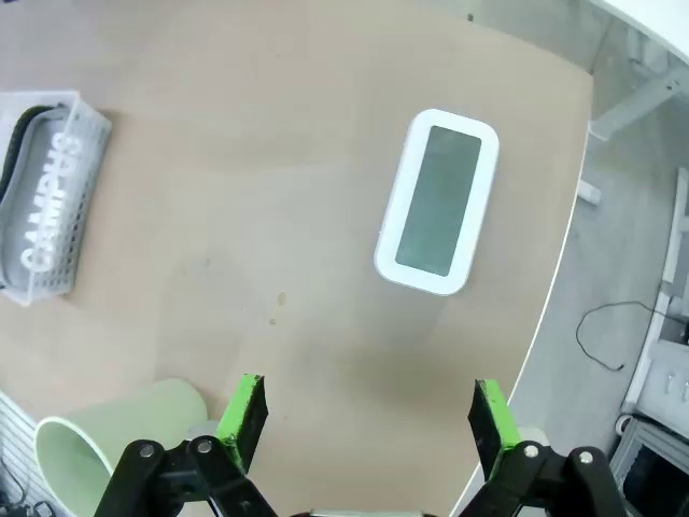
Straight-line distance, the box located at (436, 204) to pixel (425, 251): 4 cm.
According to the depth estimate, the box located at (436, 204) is 28 cm from the camera.
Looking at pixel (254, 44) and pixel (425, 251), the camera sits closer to pixel (425, 251).
